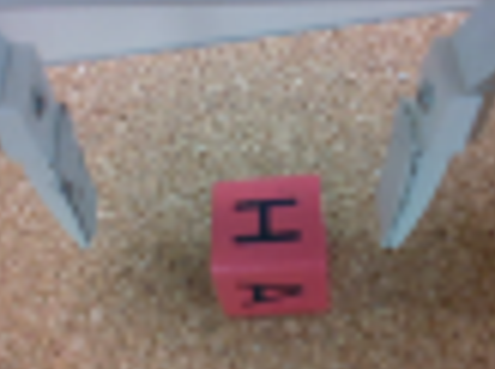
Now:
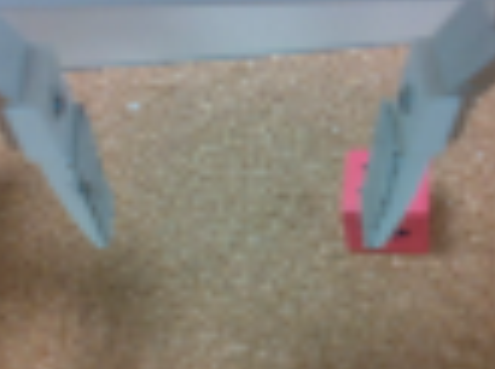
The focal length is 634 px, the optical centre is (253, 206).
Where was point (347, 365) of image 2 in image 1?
out of view
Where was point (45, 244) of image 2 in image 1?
out of view
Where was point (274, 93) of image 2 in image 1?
[118, 108]
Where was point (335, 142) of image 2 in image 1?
[199, 167]
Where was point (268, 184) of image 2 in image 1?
[116, 231]
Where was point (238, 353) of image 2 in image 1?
out of view
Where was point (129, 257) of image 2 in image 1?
out of view
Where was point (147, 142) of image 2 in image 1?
out of view
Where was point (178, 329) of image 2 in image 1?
out of view
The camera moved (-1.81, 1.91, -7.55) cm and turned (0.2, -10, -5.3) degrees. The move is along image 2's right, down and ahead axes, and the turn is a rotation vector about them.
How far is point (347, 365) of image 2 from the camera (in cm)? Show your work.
In image 1: out of view, so can't triangulate
Estimated depth ~ 26.4 cm
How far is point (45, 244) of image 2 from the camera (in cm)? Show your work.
In image 1: out of view, so can't triangulate
Estimated depth ~ 33.1 cm
